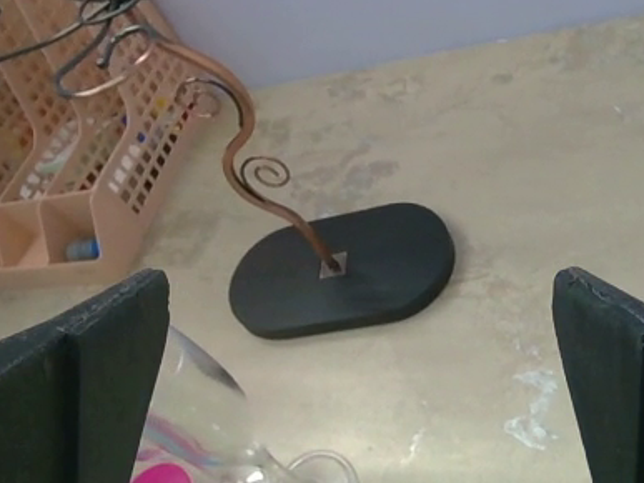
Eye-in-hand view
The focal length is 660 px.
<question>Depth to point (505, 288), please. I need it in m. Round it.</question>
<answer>approximately 0.53 meters</answer>
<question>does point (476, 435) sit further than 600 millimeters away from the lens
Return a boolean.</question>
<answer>false</answer>
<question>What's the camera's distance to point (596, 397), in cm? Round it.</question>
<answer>approximately 12 centimeters</answer>
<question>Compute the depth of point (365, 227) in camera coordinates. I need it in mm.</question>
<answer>approximately 612 millimeters</answer>
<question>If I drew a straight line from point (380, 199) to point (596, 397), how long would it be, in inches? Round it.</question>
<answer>approximately 21 inches</answer>
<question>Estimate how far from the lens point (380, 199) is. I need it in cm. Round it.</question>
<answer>approximately 65 centimeters</answer>
